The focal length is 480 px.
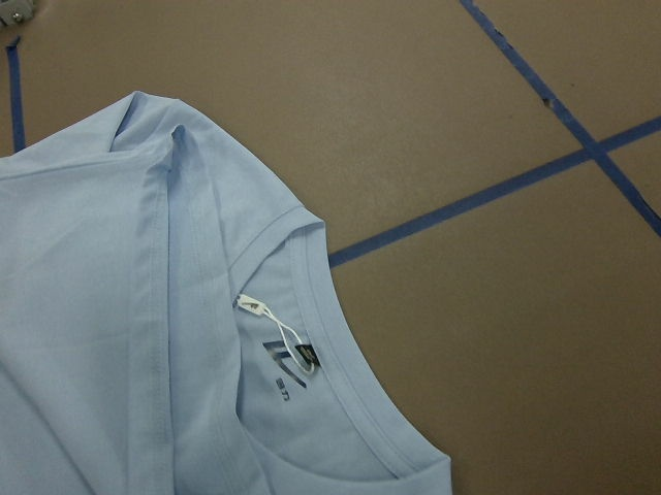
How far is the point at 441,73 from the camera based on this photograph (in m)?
0.38

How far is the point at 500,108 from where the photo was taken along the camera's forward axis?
354mm

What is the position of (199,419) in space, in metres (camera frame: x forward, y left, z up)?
(0.276, 0.076, -0.100)

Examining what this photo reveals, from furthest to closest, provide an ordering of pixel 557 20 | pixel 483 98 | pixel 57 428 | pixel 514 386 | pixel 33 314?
pixel 557 20 > pixel 483 98 > pixel 33 314 > pixel 57 428 > pixel 514 386

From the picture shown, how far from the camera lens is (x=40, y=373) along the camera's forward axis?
11.87 inches

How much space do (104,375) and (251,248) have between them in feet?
0.39

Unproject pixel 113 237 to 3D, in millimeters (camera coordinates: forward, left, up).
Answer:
(343, 157, 6)

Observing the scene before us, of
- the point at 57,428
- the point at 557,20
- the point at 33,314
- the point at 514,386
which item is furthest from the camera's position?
the point at 557,20

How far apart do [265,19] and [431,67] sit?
0.532ft

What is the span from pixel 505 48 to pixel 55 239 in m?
0.38

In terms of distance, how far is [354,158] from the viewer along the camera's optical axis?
13.68 inches

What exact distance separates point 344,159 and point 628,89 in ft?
0.70

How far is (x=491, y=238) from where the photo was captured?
1.004ft

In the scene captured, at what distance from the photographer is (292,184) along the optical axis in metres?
0.34

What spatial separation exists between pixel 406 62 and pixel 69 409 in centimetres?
34.5

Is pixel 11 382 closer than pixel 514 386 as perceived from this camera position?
No

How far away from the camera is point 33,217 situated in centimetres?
36.2

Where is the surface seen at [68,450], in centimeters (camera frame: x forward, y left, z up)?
(27.7, 15.3, -11.9)

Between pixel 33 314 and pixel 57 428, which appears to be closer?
pixel 57 428

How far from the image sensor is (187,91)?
1.325 feet

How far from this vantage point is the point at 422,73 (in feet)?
1.24

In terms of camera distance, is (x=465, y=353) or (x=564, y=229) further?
(x=564, y=229)

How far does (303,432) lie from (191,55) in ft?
1.10
